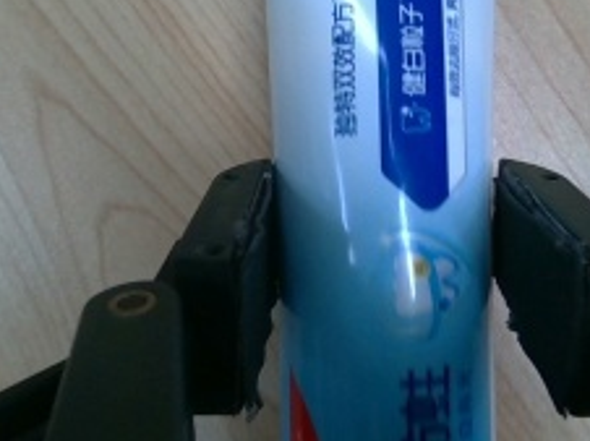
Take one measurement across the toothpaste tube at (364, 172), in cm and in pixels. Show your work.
Physical span: about 3.2 cm
Edge pixels: (278, 172), (489, 172)
Span in pixels = 489 - 278 = 211 px
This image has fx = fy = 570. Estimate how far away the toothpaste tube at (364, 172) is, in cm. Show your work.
Distance from the camera = focal length * physical span / span in pixels = 570 * 3.2 / 211 = 8.6 cm
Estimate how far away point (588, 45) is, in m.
0.122
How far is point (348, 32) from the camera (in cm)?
8.1
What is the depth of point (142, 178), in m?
0.121
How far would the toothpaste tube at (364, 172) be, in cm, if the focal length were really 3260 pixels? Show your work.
Distance from the camera = focal length * physical span / span in pixels = 3260 * 3.2 / 211 = 49.4 cm
